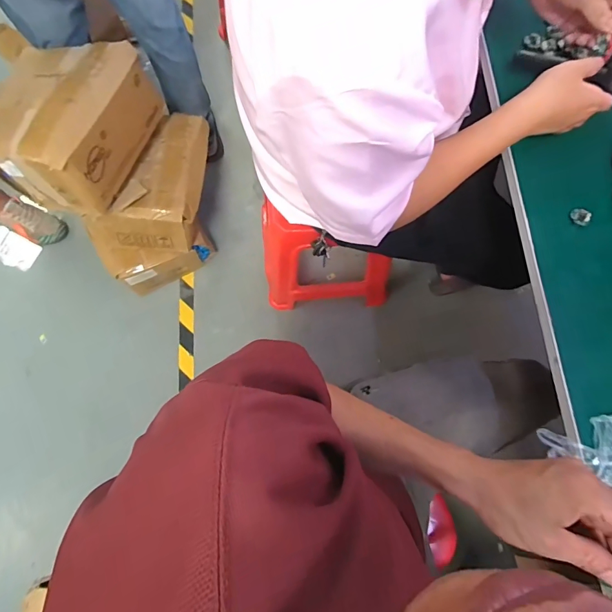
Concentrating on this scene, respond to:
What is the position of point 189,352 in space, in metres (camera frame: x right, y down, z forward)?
(-0.339, 0.134, 1.163)

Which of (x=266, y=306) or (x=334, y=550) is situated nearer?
(x=334, y=550)

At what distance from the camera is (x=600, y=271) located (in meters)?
0.50

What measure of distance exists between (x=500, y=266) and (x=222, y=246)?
2.659ft

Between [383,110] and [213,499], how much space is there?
1.041ft

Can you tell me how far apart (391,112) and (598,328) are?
1.200 ft

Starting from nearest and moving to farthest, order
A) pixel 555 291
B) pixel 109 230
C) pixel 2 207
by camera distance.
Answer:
pixel 555 291
pixel 109 230
pixel 2 207

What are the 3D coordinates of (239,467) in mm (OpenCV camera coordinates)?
(-30, 72, 179)

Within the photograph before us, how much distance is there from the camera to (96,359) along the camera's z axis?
4.275ft

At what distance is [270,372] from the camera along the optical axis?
287 mm

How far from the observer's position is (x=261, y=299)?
4.090 feet

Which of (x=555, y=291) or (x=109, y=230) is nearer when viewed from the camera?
(x=555, y=291)

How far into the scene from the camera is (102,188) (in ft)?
2.87

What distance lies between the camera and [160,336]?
1.44m

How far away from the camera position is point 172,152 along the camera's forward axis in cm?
101.5

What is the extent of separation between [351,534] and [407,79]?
333mm

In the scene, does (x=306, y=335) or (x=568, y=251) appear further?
(x=306, y=335)

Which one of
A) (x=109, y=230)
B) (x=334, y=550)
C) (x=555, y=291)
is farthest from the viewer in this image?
(x=109, y=230)

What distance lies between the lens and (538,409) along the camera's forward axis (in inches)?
23.42

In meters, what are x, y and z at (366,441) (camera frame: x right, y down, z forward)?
(0.056, 0.126, 0.371)

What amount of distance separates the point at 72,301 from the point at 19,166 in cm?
52.4

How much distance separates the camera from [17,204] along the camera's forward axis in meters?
1.18

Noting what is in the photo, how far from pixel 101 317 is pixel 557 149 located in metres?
1.30
